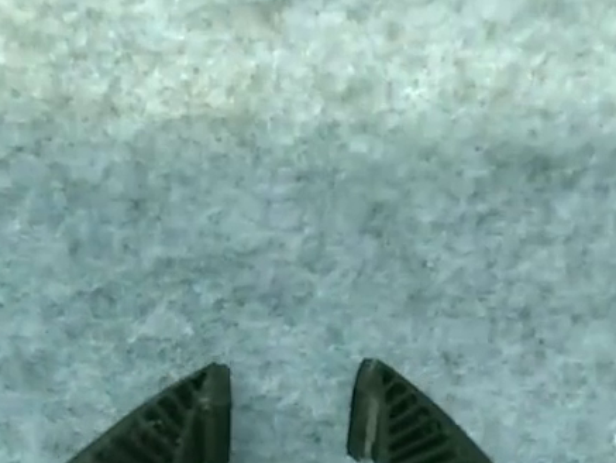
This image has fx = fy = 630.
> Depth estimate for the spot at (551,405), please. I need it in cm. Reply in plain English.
Maybe 12.4 cm.
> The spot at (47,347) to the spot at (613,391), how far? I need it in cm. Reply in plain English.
About 10.9 cm apart.
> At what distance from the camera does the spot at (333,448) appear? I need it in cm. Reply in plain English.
Maybe 12.4 cm.
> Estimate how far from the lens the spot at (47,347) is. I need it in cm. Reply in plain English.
Somewhere near 11.9 cm.
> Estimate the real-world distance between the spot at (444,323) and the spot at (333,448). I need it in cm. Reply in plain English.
About 3.3 cm apart.
